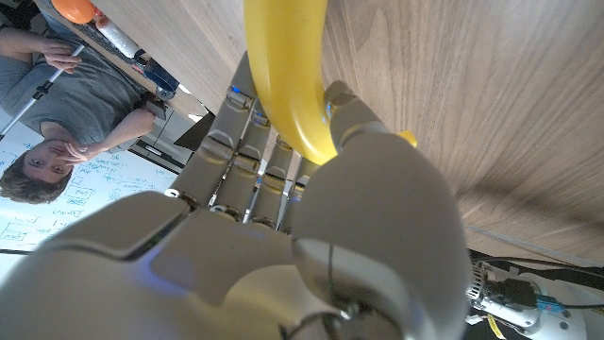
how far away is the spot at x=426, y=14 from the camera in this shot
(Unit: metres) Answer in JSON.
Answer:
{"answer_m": 0.141}
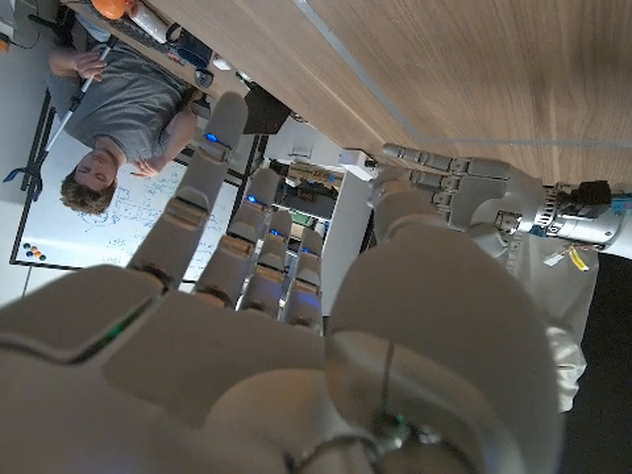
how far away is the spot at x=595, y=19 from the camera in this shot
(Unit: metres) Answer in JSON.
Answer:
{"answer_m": 0.287}
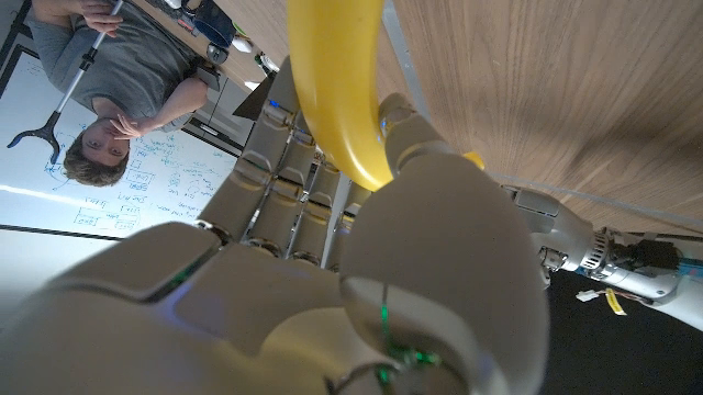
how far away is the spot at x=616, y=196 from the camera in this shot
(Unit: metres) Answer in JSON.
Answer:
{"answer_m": 0.406}
